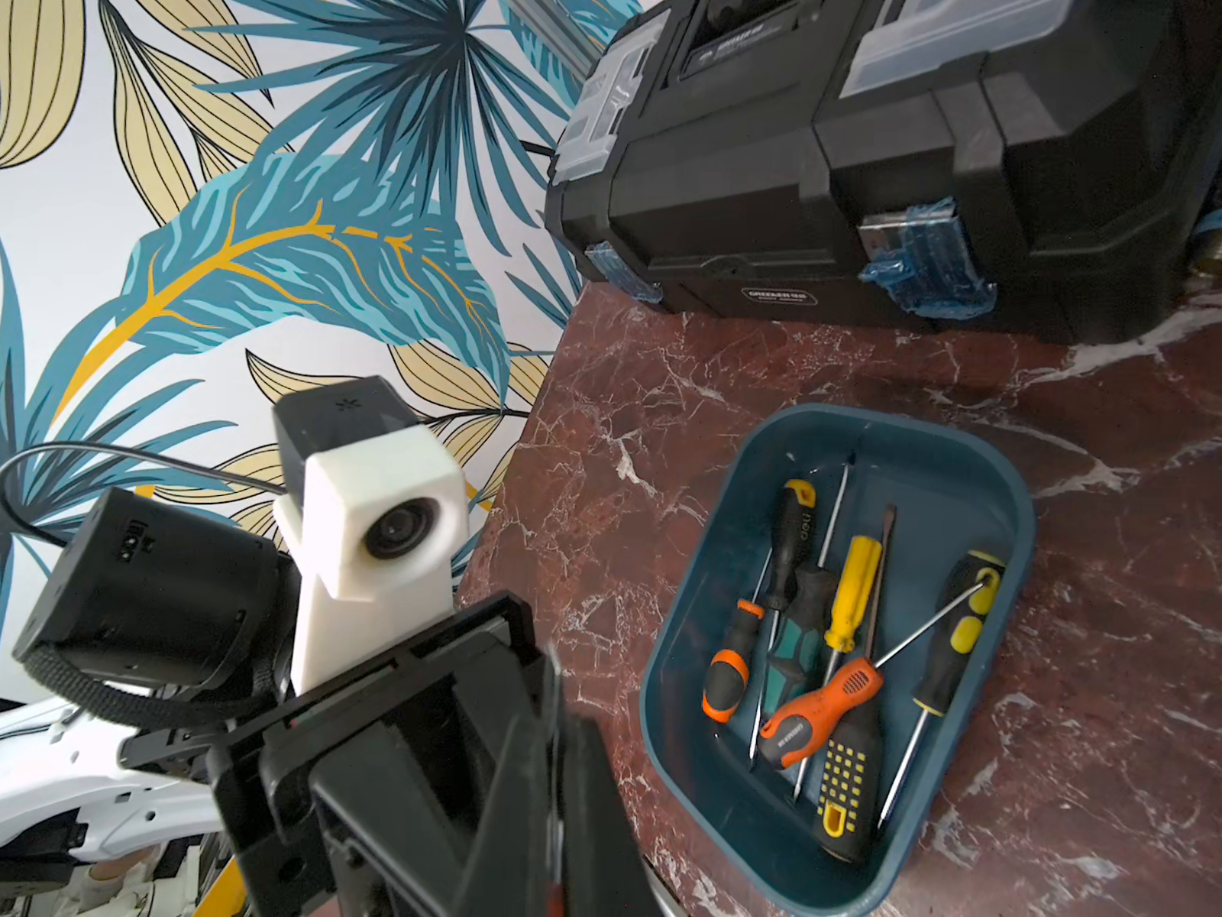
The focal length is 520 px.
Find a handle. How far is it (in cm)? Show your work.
Pixel: (797, 730)
Endpoints: (763, 753), (880, 674)
Apparent span = sqrt((880 - 763)^2 + (753 - 674)^2) = 141 px
Actual span ≈ 8.0 cm
Depth = focal length * actual span / apparent span = 520 * 8.0 / 141 = 29.5 cm
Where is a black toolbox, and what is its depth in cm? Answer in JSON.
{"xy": [731, 170], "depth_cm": 29.9}
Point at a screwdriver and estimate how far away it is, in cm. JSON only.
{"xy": [975, 575], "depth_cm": 27.1}
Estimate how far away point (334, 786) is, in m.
0.126
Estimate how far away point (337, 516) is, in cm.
11.2
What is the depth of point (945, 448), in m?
0.277
